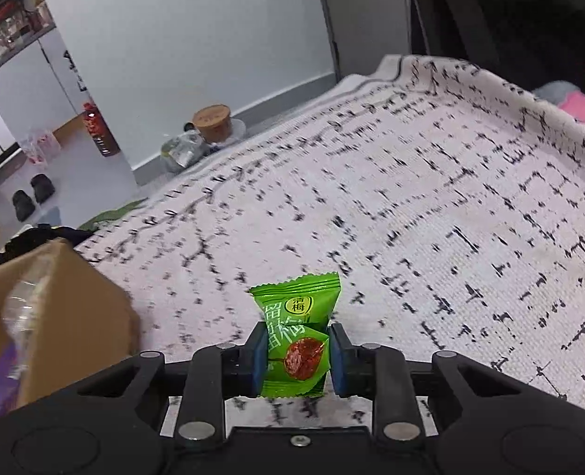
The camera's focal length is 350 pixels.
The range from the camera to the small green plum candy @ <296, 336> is 131 millimetres.
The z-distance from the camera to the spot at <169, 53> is 1032 millimetres.
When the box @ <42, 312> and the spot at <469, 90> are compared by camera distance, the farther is the spot at <469, 90>.
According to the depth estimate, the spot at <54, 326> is 155 millimetres from the camera.
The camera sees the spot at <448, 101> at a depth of 315 millimetres.
